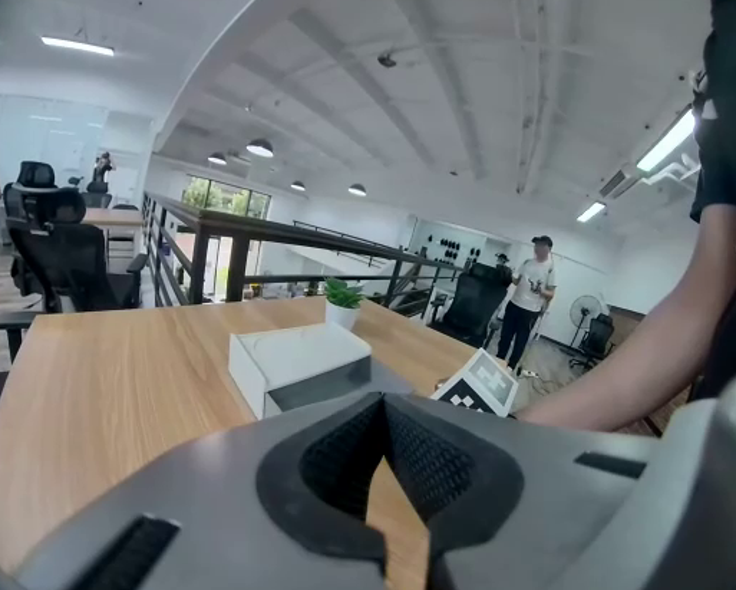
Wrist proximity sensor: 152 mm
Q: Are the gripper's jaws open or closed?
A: They look partly open
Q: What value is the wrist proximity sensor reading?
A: The wrist proximity sensor is reading 152 mm.
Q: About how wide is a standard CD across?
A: About 12 centimetres
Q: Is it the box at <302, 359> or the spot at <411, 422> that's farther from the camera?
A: the box at <302, 359>
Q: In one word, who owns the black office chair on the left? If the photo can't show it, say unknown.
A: Unknown
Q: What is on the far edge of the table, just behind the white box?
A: A small potted plant
